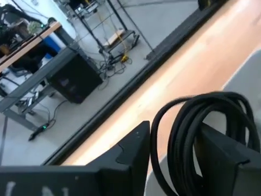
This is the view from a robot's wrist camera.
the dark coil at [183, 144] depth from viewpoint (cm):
9.1
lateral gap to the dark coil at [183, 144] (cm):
0.5 to the right
